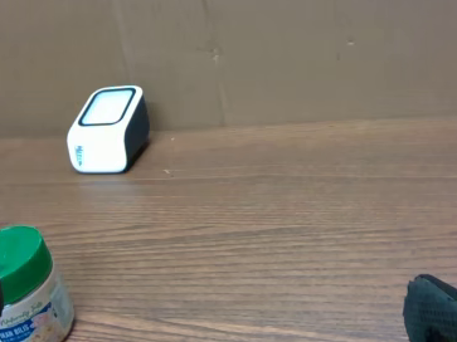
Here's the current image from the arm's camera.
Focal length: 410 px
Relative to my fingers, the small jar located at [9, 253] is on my left.
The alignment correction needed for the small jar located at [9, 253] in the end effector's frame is 148 millimeters to the left and 123 millimeters down.
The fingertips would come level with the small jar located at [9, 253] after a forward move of 163 millimeters.
